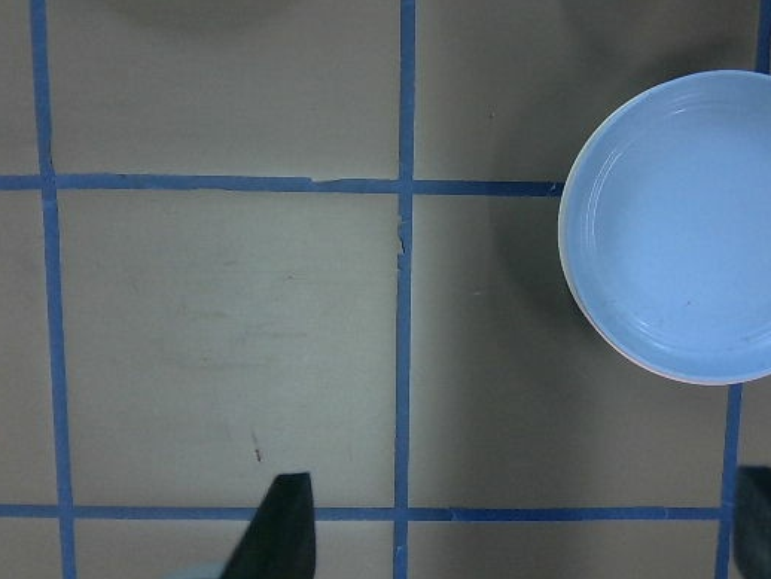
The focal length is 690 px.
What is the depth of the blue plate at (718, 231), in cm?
45.5
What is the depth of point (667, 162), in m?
0.471
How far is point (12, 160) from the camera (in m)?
0.462
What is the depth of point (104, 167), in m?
0.465
